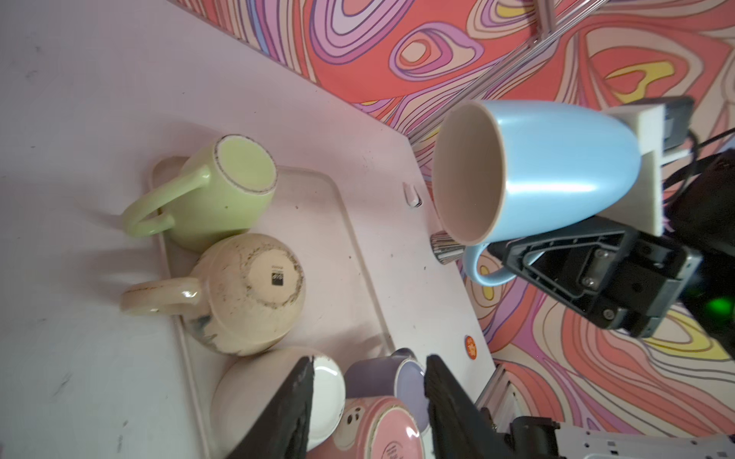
> To line the beige mug seen at (238, 300) up horizontally with the pink mug seen at (376, 432) in the image, which way should it slide, left or right?
A: left
B: right
B
> Which side of the pink mug seen at (376, 432) would I tap, right or left as seen in the image, to move it closer to the beige mug seen at (238, 300)?
A: right
B: left
A
> A graduated filter darkens the photo progressively toward its bottom edge. Which of the pink mug seen at (376, 432) or the beige mug seen at (238, 300) gets darkened more?
A: the beige mug
B: the pink mug
B
